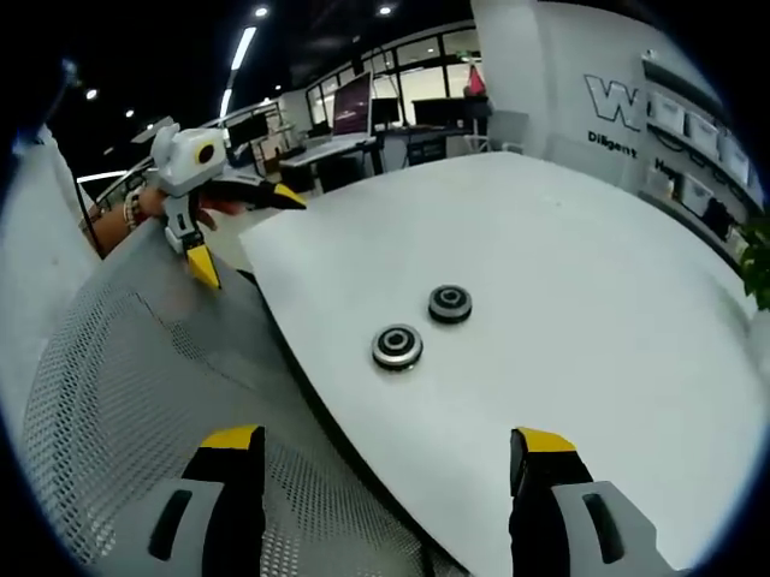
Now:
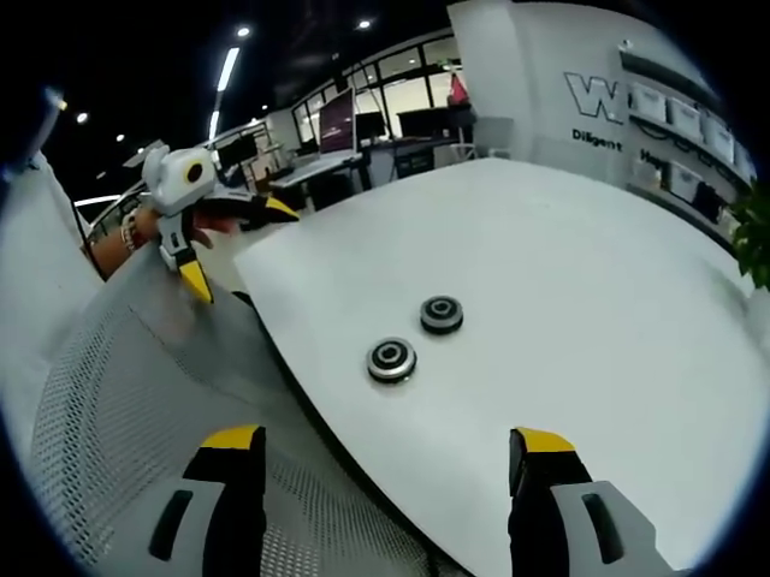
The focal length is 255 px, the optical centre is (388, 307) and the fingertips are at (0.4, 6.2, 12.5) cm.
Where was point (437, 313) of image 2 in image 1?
[446, 301]
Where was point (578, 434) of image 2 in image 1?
[579, 434]
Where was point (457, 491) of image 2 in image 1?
[458, 486]
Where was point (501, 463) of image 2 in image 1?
[502, 462]
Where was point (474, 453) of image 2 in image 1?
[476, 449]
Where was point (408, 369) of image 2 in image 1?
[414, 357]
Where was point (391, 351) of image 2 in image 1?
[398, 338]
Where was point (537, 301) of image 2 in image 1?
[545, 298]
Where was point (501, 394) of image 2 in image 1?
[505, 390]
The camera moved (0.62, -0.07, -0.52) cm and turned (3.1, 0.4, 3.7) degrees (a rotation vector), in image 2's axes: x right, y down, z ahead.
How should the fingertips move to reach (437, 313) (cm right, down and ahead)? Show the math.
Match in image 1: (446, 301)
Lens distortion: small
With the camera's turn undone = (446, 301) rotated by (-3.1, -0.4, -3.7) degrees = (444, 311)
Shift in x = 444 - 437 = 7 px, too small to triangulate
Depth by eye ~ 23.9 cm
Right of the camera = (x - centre x) * depth / focal length = (437 - 388) * 23.9 / 255 = 4.6 cm
Down from the camera = (y - centre y) * depth / focal length = (313 - 307) * 23.9 / 255 = 0.6 cm
Offset = (right, down, depth) - fingertips = (4.6, 0.6, 23.9) - (0.4, 6.2, 12.5) = (4.2, -5.6, 11.4) cm
Between the fingers? no
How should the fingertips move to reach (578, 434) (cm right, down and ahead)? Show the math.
Match in image 1: (579, 434)
Lens distortion: too large to triangulate
Depth by eye ~ 13.5 cm
Right of the camera ~ 14.5 cm
Down from the camera ~ 9.7 cm
Offset = (right, down, depth) - fingertips = (14.5, 9.7, 13.5) - (0.4, 6.2, 12.5) = (14.1, 3.5, 1.0) cm
Between the fingers? no
